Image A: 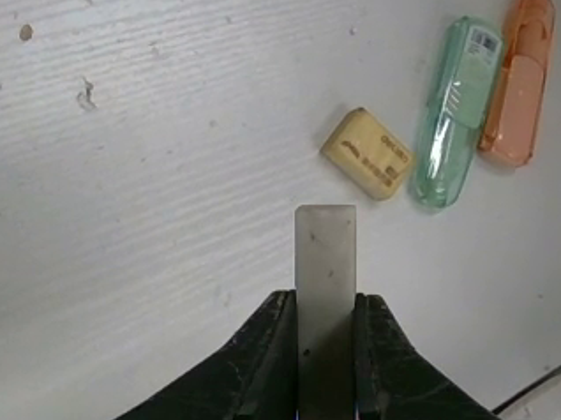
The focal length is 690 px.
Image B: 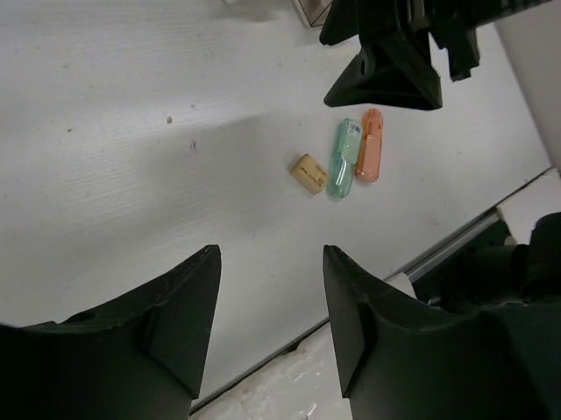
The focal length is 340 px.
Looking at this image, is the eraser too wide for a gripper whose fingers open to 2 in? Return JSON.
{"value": false}
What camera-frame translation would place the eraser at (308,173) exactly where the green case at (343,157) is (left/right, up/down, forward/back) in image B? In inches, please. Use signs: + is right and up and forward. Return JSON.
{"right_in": 1.4, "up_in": 0.7, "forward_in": 0.9}
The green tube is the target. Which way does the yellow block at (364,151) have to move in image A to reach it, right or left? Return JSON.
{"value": "right"}
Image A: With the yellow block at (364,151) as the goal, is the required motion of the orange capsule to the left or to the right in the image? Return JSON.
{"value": "left"}
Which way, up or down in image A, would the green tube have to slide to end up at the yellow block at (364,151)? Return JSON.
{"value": "down"}
